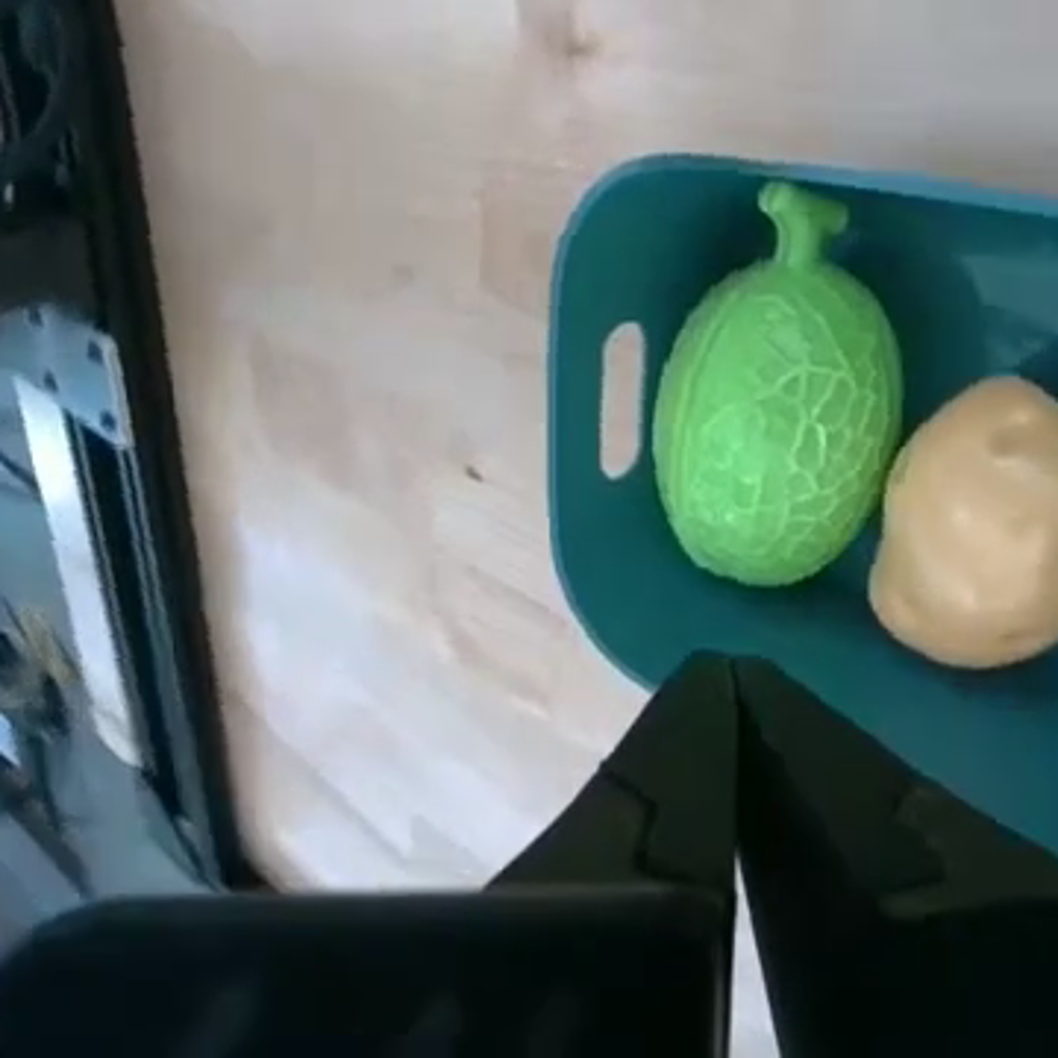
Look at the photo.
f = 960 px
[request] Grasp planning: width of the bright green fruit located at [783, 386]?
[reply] Approx. 0.043 m
